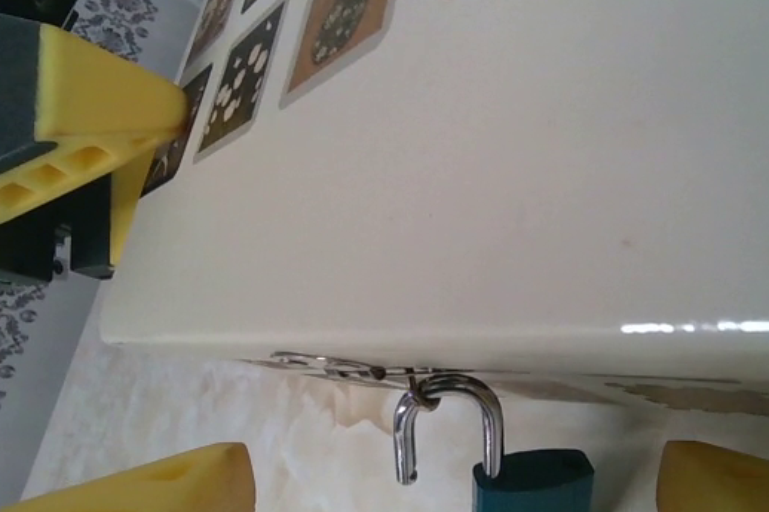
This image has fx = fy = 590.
In the end effector's own frame, reaching the padlock seen at column 530, row 493 takes a move of 15 mm right, 20 mm down and 13 mm forward.
